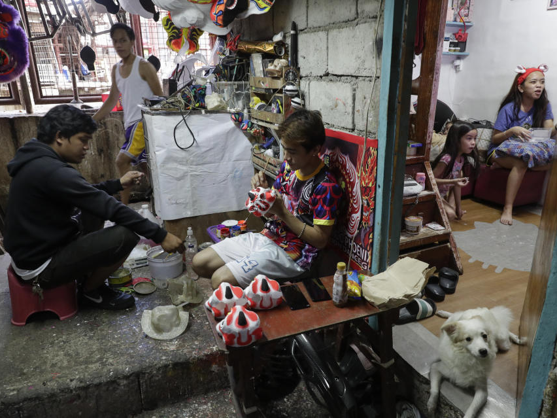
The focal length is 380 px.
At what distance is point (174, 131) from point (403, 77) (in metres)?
2.30

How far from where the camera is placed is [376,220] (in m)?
2.13

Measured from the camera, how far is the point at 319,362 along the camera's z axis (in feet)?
7.15

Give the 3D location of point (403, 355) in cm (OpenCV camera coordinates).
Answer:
(73, 86, 220)

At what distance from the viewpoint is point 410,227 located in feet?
9.75

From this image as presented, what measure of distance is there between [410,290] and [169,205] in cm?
254

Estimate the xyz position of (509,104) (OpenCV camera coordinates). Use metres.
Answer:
(2.84, -1.28, 4.56)

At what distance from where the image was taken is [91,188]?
8.03 ft

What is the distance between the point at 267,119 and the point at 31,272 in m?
2.04

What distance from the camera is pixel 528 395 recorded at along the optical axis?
1265 millimetres

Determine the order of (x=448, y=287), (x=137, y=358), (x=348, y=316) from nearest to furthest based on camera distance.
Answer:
(x=348, y=316), (x=137, y=358), (x=448, y=287)

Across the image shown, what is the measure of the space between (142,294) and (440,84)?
18.5 ft

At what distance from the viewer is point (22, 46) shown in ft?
16.1

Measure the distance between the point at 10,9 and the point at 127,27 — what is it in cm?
152

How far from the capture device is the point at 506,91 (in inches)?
209

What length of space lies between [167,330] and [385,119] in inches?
75.1

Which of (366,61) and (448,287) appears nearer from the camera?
(366,61)

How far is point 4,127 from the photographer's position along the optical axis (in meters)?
5.01

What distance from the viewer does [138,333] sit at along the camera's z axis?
101 inches

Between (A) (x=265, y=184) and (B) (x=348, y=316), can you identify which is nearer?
(B) (x=348, y=316)

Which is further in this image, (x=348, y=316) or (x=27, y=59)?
(x=27, y=59)

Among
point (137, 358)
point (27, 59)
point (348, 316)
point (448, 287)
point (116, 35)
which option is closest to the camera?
point (348, 316)

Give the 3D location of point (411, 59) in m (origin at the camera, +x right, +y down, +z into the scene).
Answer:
(0.68, -0.76, 1.91)
